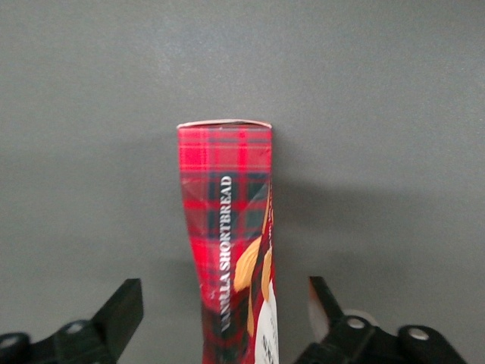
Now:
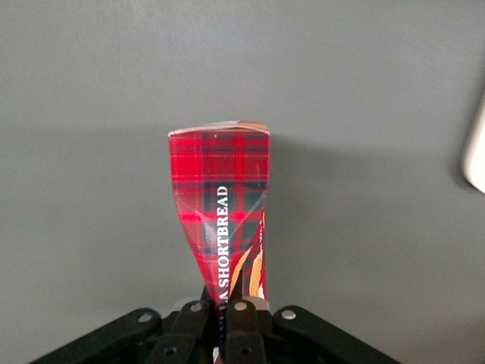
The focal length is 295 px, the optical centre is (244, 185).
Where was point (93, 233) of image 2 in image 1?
hidden
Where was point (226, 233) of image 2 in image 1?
moved
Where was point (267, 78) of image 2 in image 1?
[324, 148]
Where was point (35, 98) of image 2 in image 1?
[32, 169]
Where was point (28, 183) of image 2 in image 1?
[11, 273]
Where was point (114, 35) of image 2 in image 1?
[132, 95]
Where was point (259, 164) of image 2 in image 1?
moved
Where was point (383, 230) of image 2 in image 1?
out of view
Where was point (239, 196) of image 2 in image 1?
moved
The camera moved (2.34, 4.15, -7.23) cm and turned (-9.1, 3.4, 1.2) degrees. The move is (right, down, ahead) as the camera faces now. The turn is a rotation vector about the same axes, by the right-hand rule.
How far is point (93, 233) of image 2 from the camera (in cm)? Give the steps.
Same point in image 1: hidden, so can't triangulate
Estimated depth ≈ 34.3 cm
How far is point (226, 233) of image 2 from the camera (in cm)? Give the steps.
Same point in image 1: it moved, so can't triangulate
Estimated depth ≈ 12.2 cm
